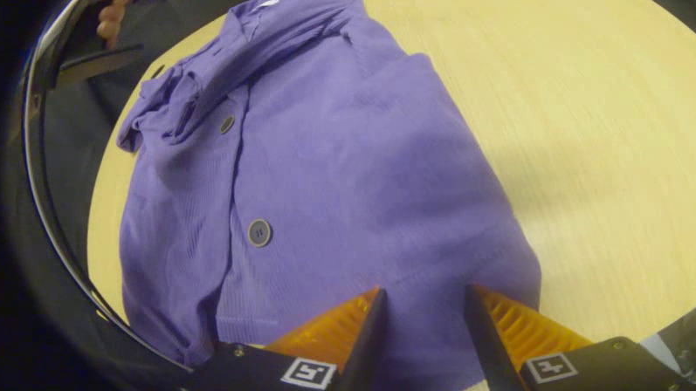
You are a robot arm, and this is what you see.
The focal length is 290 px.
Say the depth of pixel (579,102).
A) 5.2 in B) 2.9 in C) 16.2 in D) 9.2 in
A) 5.2 in
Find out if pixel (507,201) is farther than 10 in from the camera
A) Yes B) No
B) No
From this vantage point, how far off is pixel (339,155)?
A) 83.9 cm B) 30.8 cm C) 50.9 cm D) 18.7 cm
D) 18.7 cm
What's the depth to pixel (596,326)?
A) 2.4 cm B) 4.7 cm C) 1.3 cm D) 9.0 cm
D) 9.0 cm
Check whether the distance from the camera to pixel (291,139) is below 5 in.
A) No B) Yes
A) No
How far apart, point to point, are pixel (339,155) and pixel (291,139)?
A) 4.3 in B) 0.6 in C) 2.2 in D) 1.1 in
C) 2.2 in
